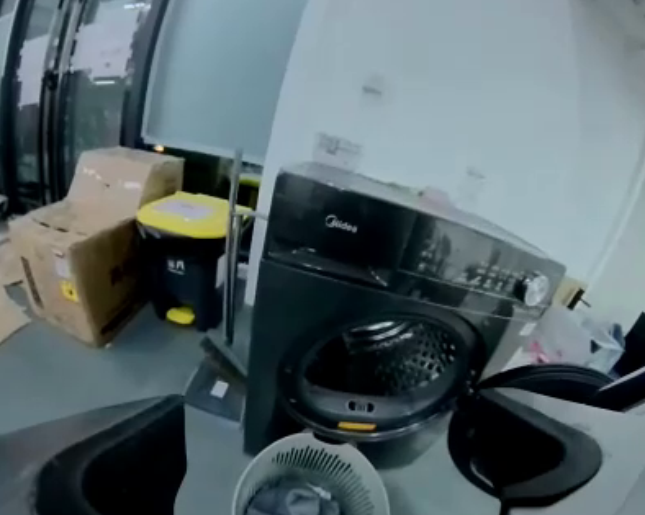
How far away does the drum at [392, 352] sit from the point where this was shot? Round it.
72 centimeters

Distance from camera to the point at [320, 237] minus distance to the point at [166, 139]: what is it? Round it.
-99 centimeters

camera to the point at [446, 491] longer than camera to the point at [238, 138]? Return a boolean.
false

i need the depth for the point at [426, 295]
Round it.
38 centimeters

